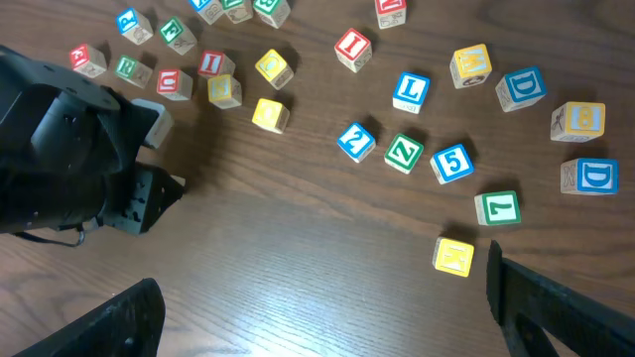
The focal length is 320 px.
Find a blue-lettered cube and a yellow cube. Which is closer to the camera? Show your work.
Blue-lettered cube: pixel (355, 142), depth: about 33.8 cm
Yellow cube: pixel (452, 251), depth: about 30.4 cm
Comparison: 30.4 < 33.8
Answer: yellow cube
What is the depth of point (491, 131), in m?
0.336
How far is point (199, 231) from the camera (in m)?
0.405
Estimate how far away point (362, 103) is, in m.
0.373
